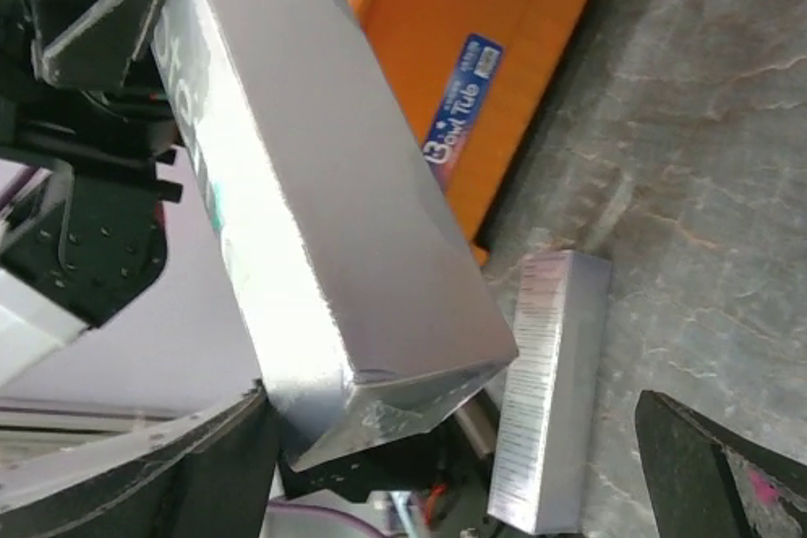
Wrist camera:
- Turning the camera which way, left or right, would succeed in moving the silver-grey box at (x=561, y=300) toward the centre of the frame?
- Right
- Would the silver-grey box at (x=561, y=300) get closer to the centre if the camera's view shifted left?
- No
